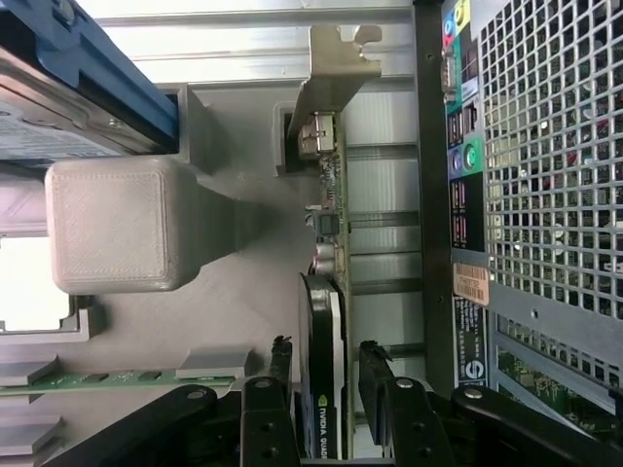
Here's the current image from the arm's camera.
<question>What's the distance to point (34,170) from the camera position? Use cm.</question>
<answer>20.4 centimeters</answer>
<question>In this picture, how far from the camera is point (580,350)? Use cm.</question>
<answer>11.6 centimeters</answer>
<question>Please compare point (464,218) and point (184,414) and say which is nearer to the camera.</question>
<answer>point (184,414)</answer>
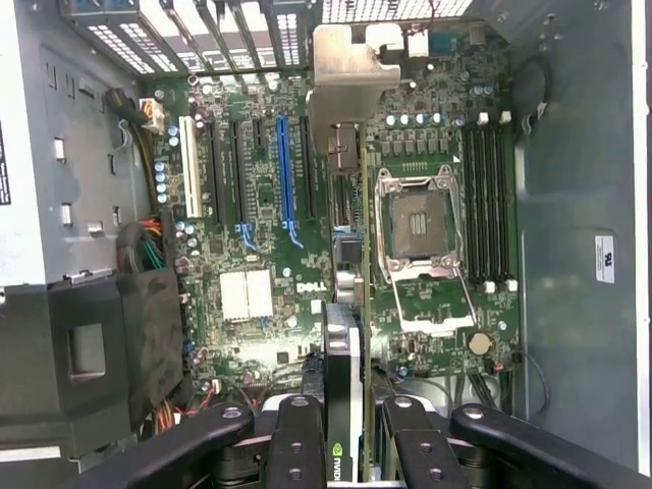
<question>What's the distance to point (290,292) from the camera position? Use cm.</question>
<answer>36.4 centimeters</answer>
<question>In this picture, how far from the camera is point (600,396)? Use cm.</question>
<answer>26.1 centimeters</answer>
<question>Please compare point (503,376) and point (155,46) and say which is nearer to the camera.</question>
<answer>point (155,46)</answer>
